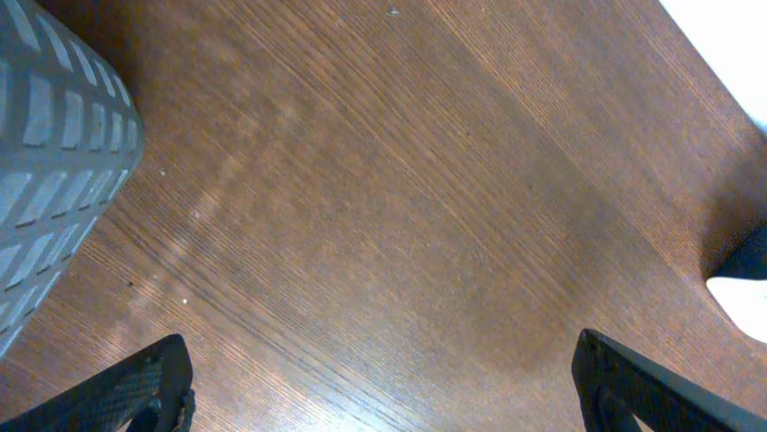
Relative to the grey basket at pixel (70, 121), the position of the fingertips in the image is lower.
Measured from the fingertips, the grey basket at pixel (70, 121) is 14.4 cm away.
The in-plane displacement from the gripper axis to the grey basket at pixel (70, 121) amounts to 11.7 cm to the left and 4.1 cm up.
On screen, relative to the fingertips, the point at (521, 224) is higher.
